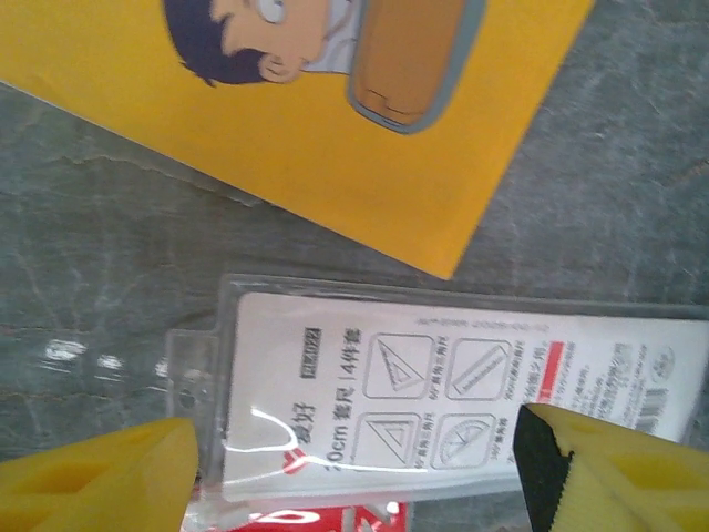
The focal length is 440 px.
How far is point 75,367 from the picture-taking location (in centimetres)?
13.8

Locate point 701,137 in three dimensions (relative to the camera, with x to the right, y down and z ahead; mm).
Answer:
(142, -52, 174)

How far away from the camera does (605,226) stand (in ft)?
0.57

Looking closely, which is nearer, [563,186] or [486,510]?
[563,186]

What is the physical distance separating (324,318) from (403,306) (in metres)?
0.03

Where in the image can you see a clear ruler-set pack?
(443, 388)

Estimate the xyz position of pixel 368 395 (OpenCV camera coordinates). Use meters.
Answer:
(0.007, 0.045, 0.155)

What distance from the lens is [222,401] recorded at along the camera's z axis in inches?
6.03

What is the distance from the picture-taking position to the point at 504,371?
167 mm

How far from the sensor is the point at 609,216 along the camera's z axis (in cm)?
17.3

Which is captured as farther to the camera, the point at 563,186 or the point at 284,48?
the point at 563,186

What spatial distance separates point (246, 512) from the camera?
0.16 metres

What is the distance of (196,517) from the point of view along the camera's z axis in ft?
0.50

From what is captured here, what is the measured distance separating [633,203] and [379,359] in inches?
4.76

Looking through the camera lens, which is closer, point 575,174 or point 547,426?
point 547,426

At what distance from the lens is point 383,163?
13.0 cm

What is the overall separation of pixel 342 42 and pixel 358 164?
3.3cm

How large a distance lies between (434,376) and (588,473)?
95 millimetres
